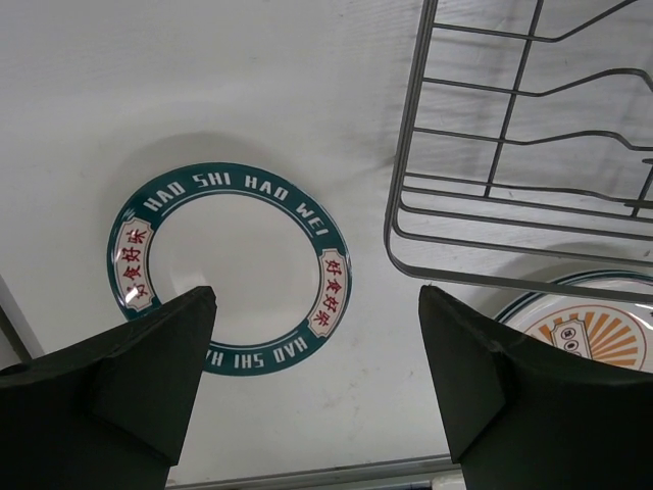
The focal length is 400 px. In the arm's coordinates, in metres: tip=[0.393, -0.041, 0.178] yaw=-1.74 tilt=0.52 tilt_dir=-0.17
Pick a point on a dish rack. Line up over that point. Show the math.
Dish rack: at (504, 206)
Going straight down, the gripper lands at: (321, 202)
Error right in the image ≈ 0.139 m
Error up in the image ≈ -0.012 m
Image right, in the arm's axes = (cos(yaw), sin(yaw)) = (cos(-1.74), sin(-1.74)) = (-0.168, -0.986)
Image up, in the arm's axes = (-sin(yaw), cos(yaw)) = (0.986, -0.168)
Move = error right × image right + error up × image up = 0.139 × (-0.168, -0.986) + (-0.012) × (0.986, -0.168) = (-0.035, -0.135) m
Target = tip + move = (0.393, -0.041) + (-0.035, -0.135) = (0.358, -0.176) m
Distance to move = √((-0.035)² + (-0.135)²) = 0.139 m
Lined up before the move (within 0.02 m)? 0.139 ≥ 0.02, so no
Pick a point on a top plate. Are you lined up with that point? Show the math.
Top plate: at (610, 332)
Going straight down, the gripper lands at: (321, 202)
Error right in the image ≈ 0.250 m
Error up in the image ≈ -0.125 m
Image right, in the arm's axes = (cos(yaw), sin(yaw)) = (cos(-1.74), sin(-1.74)) = (-0.168, -0.986)
Image up, in the arm's axes = (-sin(yaw), cos(yaw)) = (0.986, -0.168)
Move = error right × image right + error up × image up = 0.250 × (-0.168, -0.986) + (-0.125) × (0.986, -0.168) = (-0.165, -0.226) m
Target = tip + move = (0.393, -0.041) + (-0.165, -0.226) = (0.228, -0.267) m
Distance to move = √((-0.165)² + (-0.226)²) = 0.280 m
Lined up (within 0.02 m)? 0.280 ≥ 0.02, so no
